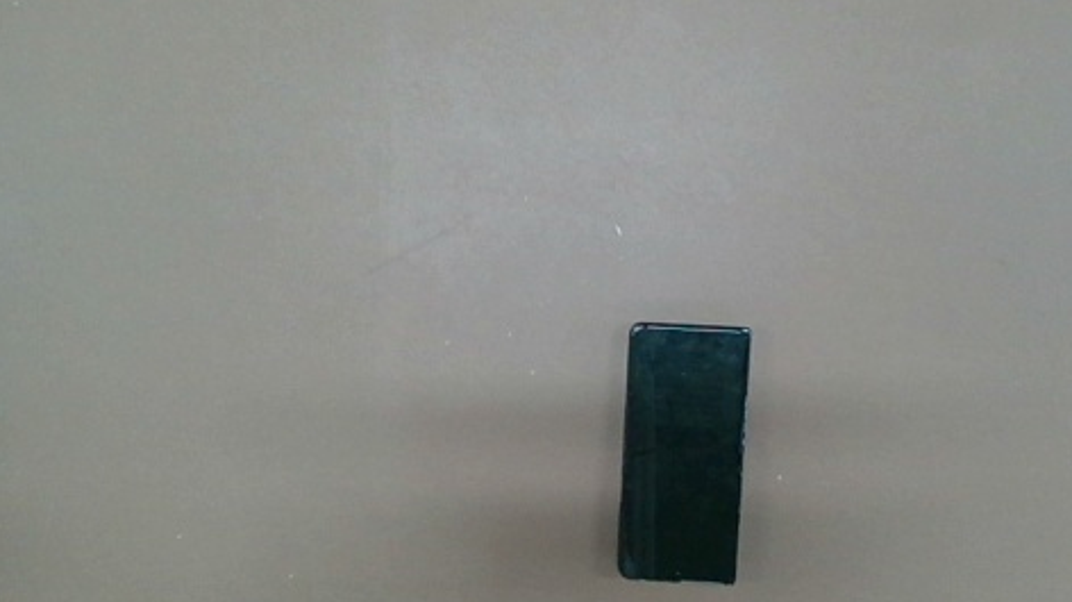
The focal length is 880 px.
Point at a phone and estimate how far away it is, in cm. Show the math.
Position in the image: (682, 453)
Opposite edges: (675, 579), (690, 325)
Size in the image = √((690 - 675)² + (579 - 325)²) = 254 px
Actual size ≈ 15.4 cm
Distance from the camera = focal length · actual size / size in the image = 880 · 15.4 / 254 = 53.4 cm
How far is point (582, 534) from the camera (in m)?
0.544
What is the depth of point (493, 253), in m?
0.531
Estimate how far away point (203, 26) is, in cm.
52.4
